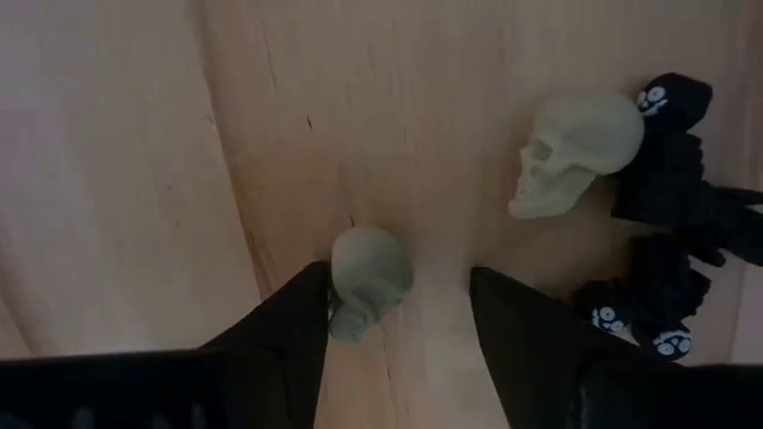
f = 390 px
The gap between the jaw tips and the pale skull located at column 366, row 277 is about 0.021 m.
